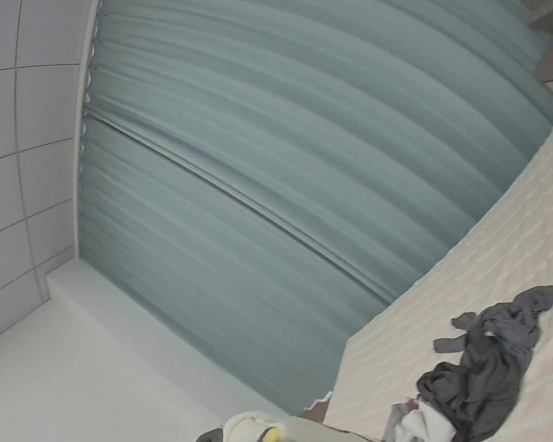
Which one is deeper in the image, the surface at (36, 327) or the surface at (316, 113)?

surface at (36, 327)

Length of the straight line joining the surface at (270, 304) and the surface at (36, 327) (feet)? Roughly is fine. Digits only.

8

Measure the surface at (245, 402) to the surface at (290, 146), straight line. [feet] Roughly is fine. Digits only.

7

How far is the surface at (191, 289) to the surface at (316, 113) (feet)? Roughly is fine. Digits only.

5

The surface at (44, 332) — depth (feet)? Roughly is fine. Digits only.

6

